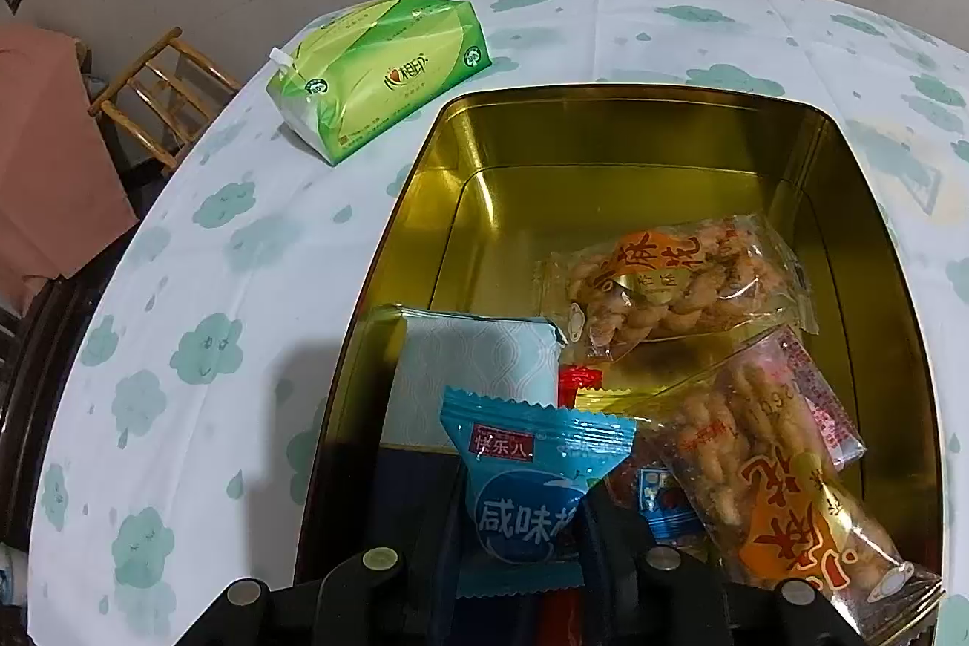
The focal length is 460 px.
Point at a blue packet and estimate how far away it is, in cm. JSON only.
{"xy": [528, 505], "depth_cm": 10.1}
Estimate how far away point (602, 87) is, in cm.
16.9
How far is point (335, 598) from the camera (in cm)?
6.4
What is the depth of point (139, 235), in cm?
29.5
